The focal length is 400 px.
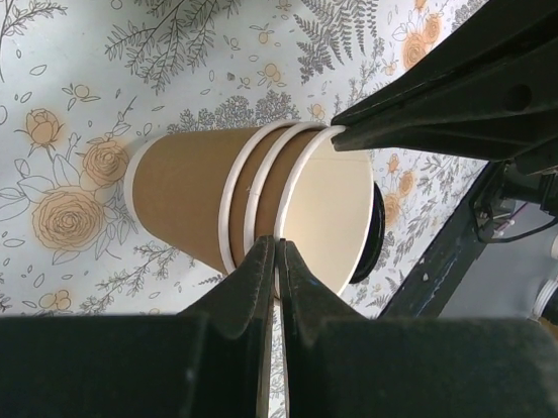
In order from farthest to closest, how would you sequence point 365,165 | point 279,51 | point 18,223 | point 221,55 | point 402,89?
point 279,51 > point 221,55 > point 18,223 > point 365,165 > point 402,89

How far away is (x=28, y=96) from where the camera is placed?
21.1 centimetres

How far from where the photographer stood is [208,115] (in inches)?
11.08

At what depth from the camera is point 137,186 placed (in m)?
0.228

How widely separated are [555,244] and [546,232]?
0.238 ft

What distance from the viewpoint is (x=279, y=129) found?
0.179 m

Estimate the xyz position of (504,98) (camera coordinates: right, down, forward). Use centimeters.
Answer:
(7.2, -3.5, 12.4)

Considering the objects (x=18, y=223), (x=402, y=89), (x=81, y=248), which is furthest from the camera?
(x=81, y=248)

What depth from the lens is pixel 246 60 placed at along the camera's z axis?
0.290 m

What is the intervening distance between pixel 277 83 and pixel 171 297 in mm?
184

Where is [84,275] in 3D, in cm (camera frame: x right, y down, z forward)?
(-12.4, 4.2, 25.2)

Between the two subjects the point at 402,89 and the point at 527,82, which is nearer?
the point at 527,82

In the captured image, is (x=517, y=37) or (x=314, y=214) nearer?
(x=517, y=37)

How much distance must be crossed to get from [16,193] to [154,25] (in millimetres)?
128

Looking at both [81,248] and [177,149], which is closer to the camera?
[177,149]

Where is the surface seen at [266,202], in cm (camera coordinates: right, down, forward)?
(-0.5, -0.3, 15.4)

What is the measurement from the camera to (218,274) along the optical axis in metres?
0.319

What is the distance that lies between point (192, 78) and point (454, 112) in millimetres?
185

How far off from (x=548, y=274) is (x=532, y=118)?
3.193 feet

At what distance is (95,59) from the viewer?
0.227 metres

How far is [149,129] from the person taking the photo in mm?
257

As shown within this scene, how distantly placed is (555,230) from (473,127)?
92.3 cm

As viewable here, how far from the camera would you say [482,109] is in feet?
0.427
